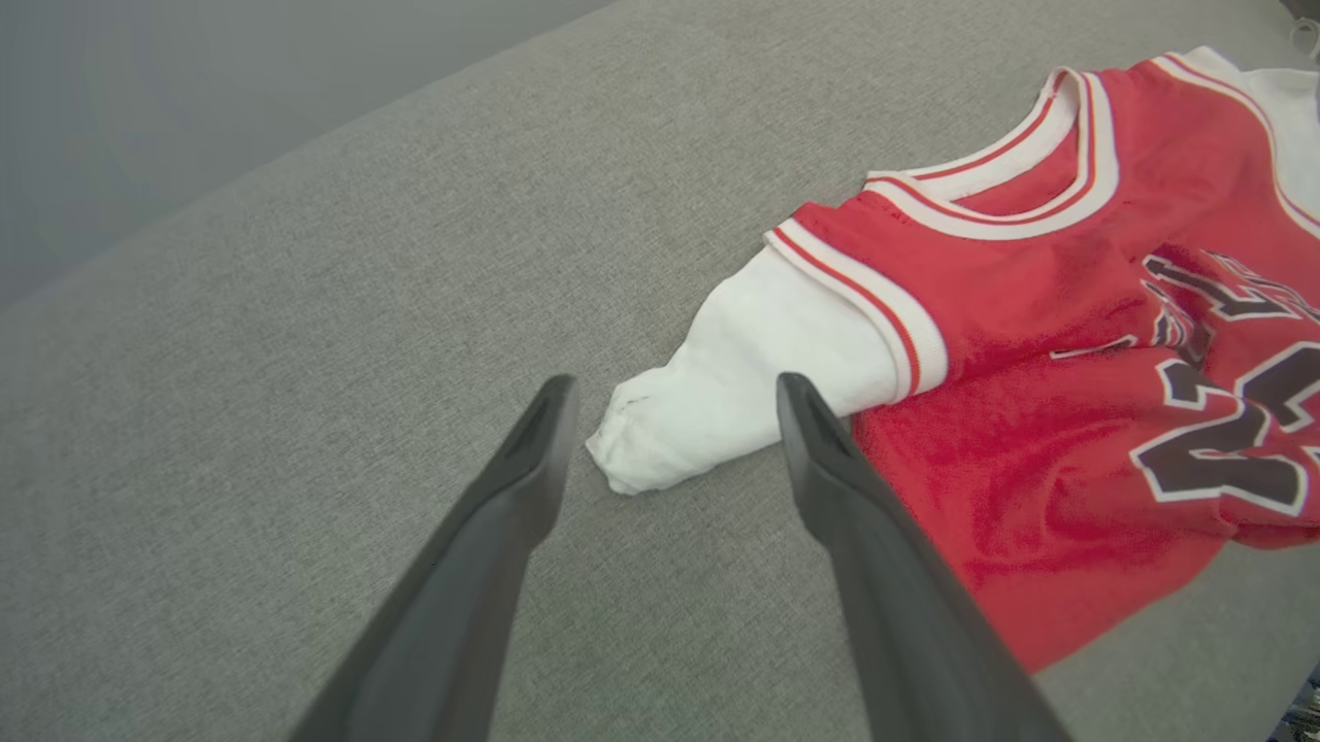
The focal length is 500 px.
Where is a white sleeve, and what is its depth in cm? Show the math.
Location: (689, 415)
Endpoints: (606, 410), (859, 311)
Apparent span = √((859 - 606)² + (410 - 311)²) = 272 px
Physical span ≈ 9.8 cm
Distance = focal length × physical span / apparent span = 500 × 9.8 / 272 = 18.0 cm
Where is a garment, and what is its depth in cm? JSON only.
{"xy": [1075, 271], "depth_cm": 19.3}
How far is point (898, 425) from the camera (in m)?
0.188
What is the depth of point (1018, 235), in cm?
22.3
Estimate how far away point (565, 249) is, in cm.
22.5
